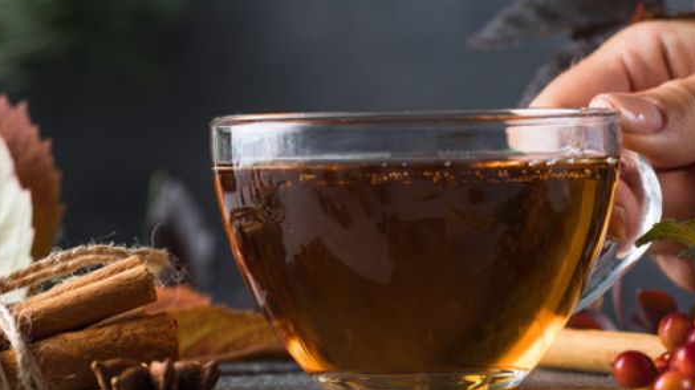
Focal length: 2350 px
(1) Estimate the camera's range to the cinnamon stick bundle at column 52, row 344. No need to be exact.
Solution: That's 58 cm.
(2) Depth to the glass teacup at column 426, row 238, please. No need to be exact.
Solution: The depth is 56 cm.
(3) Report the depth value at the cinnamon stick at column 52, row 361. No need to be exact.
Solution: Maybe 58 cm.
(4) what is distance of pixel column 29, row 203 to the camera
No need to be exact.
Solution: About 66 cm from the camera.
